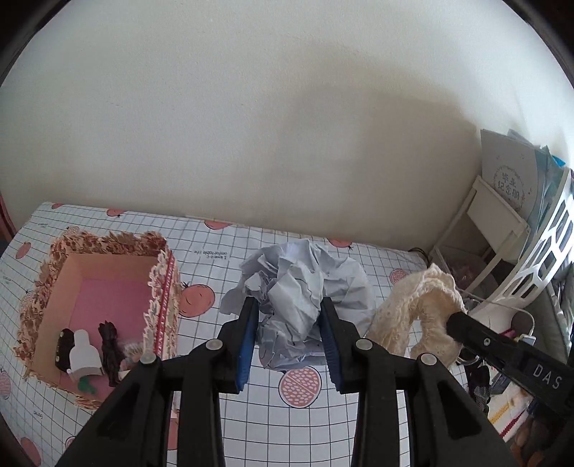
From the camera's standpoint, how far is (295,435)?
0.721 ft

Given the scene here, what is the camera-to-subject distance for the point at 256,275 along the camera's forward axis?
0.414 ft

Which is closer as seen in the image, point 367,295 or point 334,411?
point 367,295

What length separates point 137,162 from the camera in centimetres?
42.9

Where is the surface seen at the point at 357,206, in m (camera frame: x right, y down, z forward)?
(0.181, -0.102, 0.534)

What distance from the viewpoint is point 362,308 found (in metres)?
0.12

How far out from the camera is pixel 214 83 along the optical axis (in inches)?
13.02

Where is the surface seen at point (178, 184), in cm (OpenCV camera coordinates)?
(-26.3, -15.4, 48.1)

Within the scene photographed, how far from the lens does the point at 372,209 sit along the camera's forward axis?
1.763 feet

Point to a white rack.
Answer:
[538,251]

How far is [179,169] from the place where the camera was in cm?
45.5

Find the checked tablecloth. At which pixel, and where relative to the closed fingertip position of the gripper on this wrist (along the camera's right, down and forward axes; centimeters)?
(323, 431), offset (5.3, 22.5, 9.7)

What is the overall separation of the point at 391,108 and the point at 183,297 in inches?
21.60

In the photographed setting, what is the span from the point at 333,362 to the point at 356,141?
456mm

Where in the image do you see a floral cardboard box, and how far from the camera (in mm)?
(161, 287), 241 mm

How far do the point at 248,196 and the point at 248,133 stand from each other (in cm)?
15.7

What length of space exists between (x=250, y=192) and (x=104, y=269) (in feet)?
1.19

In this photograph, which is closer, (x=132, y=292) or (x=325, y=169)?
(x=132, y=292)

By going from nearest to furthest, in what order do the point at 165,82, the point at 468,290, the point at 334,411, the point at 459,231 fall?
the point at 334,411
the point at 165,82
the point at 468,290
the point at 459,231

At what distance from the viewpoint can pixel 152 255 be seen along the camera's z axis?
0.966 ft
